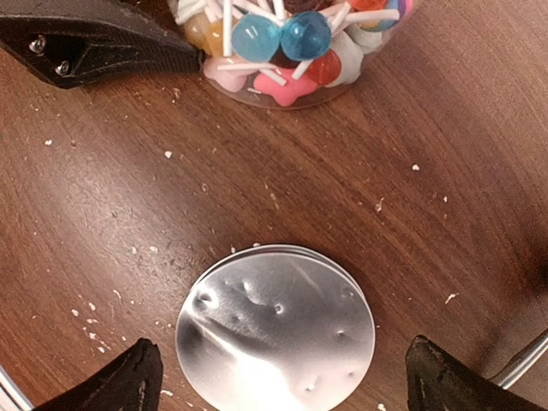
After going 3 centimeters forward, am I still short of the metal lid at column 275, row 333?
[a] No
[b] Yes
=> [a]
